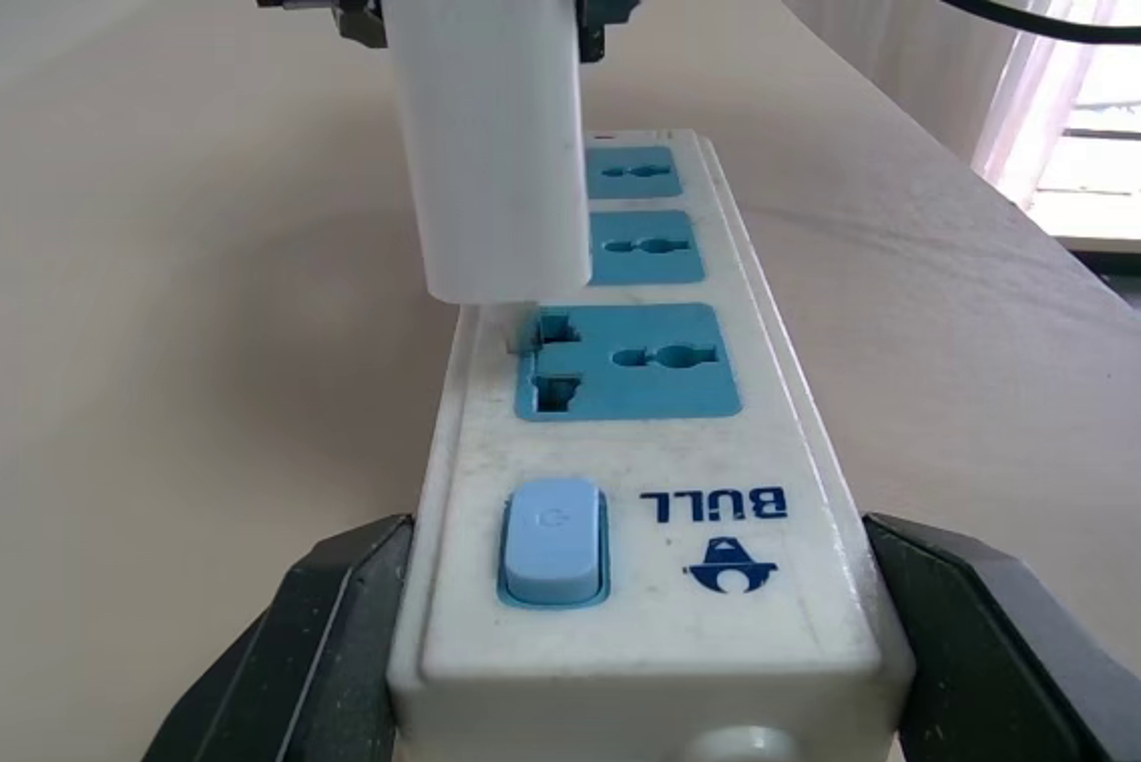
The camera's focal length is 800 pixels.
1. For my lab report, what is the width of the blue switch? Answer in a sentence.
The breadth of the blue switch is about 1.1 cm.
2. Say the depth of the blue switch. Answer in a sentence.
Looking through the camera, the blue switch is about 9.1 cm away.
